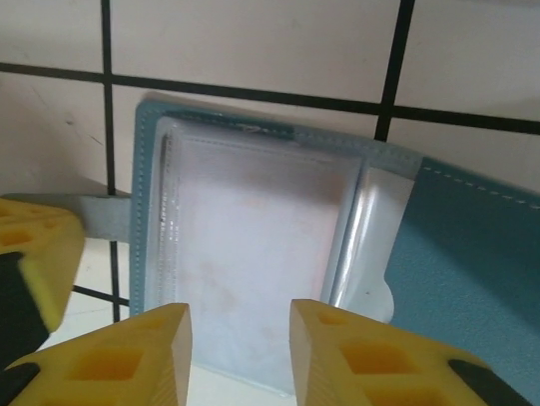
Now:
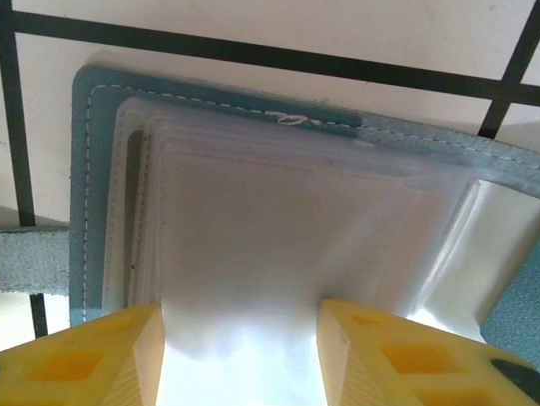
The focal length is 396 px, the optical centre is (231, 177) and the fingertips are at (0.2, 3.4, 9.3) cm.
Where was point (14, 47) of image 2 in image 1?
[111, 92]
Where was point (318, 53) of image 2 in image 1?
[267, 90]
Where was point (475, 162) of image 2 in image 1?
[368, 155]
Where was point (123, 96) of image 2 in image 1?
[159, 116]
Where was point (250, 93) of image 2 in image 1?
[229, 113]
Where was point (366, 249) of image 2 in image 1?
[302, 214]
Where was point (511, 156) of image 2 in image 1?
[389, 151]
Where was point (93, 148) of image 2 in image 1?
[144, 146]
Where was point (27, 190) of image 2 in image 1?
[112, 173]
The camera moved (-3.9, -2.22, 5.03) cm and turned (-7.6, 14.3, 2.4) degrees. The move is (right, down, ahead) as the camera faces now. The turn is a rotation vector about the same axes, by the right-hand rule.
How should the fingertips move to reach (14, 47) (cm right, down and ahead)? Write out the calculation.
In image 1: (111, 92)
Lens distortion: small
Without the rotation = (111, 92) rotated by (7.6, -14.3, -2.4) degrees = (-22, 29)
Shift in x = -22 - 14 = -36 px
Pixels from centre = -22 - 231 = -253 px
Depth = (focal length × move right - pixels from centre × move ahead) / shift = (396 × (-3.9) - (-253) × 5.03) / (-36) = (-1544.4 - (-1272.59)) / (-36) = -271.81 / (-36) = 7.6 cm
Right of the camera = (x - centre x) × depth / focal length = (14 - 231) × 7.6 / 396 = -4.2 cm
Down from the camera = (y - centre y) × depth / focal length = (47 - 177) × 7.6 / 396 = -2.5 cm
Offset = (right, down, depth) - fingertips = (-4.2, -2.5, 7.6) - (0.2, 3.4, 9.3) = (-4.4, -5.9, -1.7) cm
Between the fingers? no
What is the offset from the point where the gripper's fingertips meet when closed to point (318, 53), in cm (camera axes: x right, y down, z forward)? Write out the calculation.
In image 1: (267, 90)
Lens distortion: small
Without the rotation = (267, 90) rotated by (7.6, -14.3, -2.4) degrees = (162, 32)
Shift in x = 162 - 318 = -156 px
Pixels from centre = 162 - 231 = -69 px
Depth = (focal length × move right - pixels from centre × move ahead) / shift = (396 × (-3.9) - (-69) × 5.03) / (-156) = (-1544.4 - (-347.07)) / (-156) = -1197.33 / (-156) = 7.7 cm
Right of the camera = (x - centre x) × depth / focal length = (318 - 231) × 7.7 / 396 = 1.7 cm
Down from the camera = (y - centre y) × depth / focal length = (53 - 177) × 7.7 / 396 = -2.4 cm
Offset = (right, down, depth) - fingertips = (1.7, -2.4, 7.7) - (0.2, 3.4, 9.3) = (1.5, -5.8, -1.6) cm
Between the fingers? no
